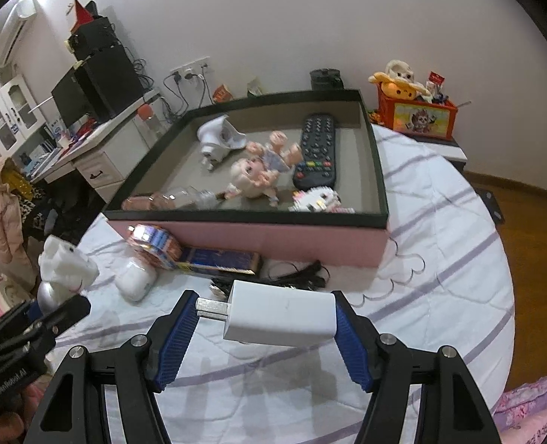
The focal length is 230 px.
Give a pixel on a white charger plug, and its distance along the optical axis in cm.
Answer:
(285, 317), 9.3 cm

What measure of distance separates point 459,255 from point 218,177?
0.916 feet

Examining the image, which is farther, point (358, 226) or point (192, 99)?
point (192, 99)

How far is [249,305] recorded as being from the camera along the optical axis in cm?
9.5

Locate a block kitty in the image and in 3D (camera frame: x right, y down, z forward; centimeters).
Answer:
(316, 201), at (3.5, -1.7, 18.5)

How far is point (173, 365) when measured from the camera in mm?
68

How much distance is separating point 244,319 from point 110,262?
240 millimetres

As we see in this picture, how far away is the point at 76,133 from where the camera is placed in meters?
1.07

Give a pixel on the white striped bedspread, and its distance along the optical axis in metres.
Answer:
(435, 279), 0.147 metres

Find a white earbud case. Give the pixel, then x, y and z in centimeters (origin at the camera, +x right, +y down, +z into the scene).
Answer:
(135,279), at (-13.4, 5.5, 19.1)

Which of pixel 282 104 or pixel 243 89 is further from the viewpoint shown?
pixel 243 89

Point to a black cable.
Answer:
(303, 274)

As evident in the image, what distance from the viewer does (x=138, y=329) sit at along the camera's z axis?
17.1 cm

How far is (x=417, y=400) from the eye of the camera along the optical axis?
95mm

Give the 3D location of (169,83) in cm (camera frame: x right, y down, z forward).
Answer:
(-56.0, -78.1, 101.9)

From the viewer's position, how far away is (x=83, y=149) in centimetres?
75.8

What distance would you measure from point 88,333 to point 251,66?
115.8 cm

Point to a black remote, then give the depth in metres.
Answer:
(316, 152), 0.250 metres

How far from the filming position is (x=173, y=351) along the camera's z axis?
0.234ft

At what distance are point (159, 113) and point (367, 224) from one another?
1.35m

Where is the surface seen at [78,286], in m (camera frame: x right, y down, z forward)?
(-0.141, 0.044, 0.119)

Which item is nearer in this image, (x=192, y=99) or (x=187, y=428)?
(x=187, y=428)

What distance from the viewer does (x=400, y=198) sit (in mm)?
205
